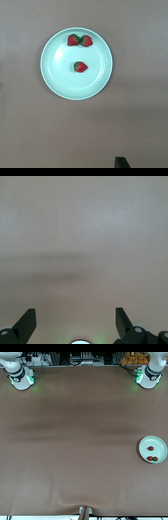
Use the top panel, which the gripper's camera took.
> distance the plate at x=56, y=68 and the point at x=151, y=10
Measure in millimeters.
311 mm
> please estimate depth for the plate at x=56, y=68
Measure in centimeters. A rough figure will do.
58 cm
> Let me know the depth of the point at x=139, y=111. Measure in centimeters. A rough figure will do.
62 cm
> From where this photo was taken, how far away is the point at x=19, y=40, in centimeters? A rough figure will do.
57 cm
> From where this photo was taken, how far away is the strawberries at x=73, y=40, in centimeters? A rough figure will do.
55 cm
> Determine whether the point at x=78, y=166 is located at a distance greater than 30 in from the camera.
no
